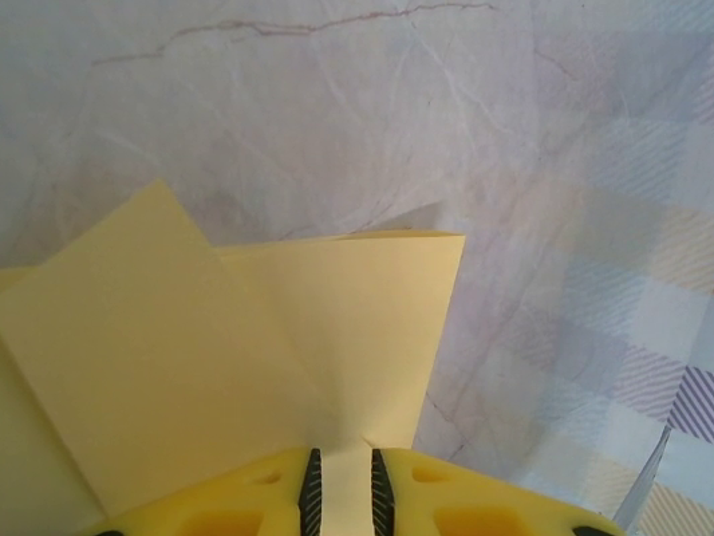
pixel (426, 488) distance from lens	0.072 metres
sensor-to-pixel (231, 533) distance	0.069 metres
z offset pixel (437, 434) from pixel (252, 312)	0.061 metres
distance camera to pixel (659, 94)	0.188 metres
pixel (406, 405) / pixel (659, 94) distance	0.152 metres
